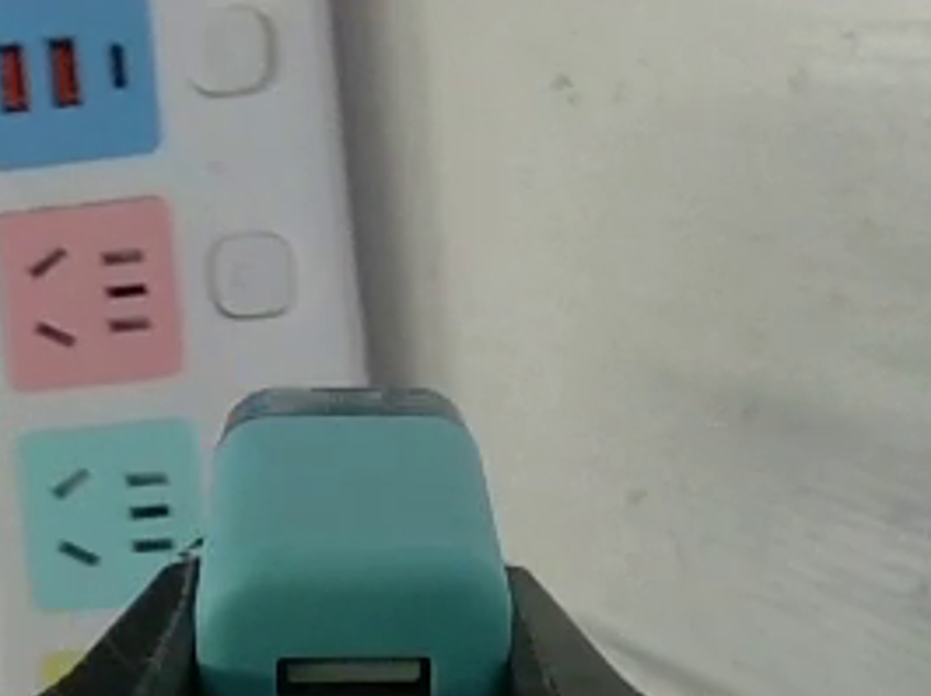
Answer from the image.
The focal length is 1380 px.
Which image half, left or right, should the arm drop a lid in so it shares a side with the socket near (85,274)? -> left
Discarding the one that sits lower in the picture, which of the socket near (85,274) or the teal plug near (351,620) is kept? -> the socket
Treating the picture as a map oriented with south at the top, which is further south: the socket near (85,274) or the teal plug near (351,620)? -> the socket
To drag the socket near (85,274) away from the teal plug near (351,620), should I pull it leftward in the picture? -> yes
